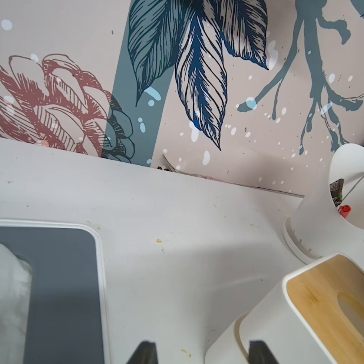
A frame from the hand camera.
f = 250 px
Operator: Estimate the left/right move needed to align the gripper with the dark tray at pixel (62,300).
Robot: Around 12.8 cm to the left.
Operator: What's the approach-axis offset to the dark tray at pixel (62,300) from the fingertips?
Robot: Looks like 10.3 cm.
